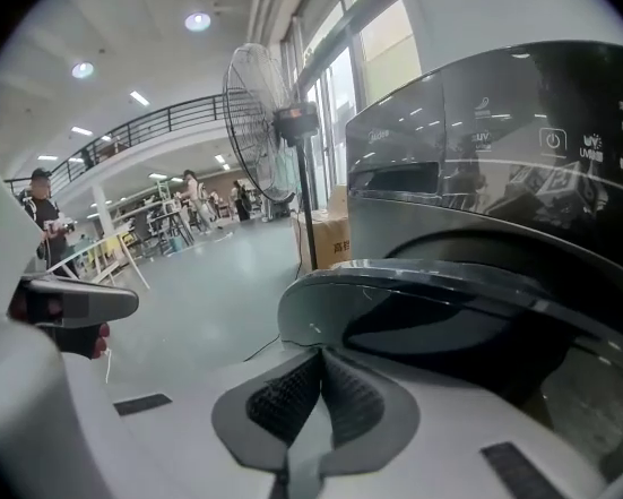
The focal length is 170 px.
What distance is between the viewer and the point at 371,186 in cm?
24.0

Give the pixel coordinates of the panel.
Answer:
(596, 140)

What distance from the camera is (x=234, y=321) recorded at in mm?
1086

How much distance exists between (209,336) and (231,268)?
3.468 feet

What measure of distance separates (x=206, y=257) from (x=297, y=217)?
187.8 cm

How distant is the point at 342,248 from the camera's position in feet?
4.248

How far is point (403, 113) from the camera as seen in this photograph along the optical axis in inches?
5.75

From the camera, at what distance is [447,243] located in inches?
5.69

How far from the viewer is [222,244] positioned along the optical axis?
2.909 metres

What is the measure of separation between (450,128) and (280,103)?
83.5 centimetres

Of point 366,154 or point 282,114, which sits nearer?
point 366,154

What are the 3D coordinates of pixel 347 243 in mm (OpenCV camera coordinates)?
(279, -45, 1299)

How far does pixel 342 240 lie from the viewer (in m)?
1.268

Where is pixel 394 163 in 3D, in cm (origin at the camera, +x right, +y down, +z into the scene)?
(9.9, -10.6, 18.4)

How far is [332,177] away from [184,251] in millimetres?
3034

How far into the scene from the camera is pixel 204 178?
497.9 cm

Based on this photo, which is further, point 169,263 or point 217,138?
point 217,138

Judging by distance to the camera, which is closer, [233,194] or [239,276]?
[239,276]
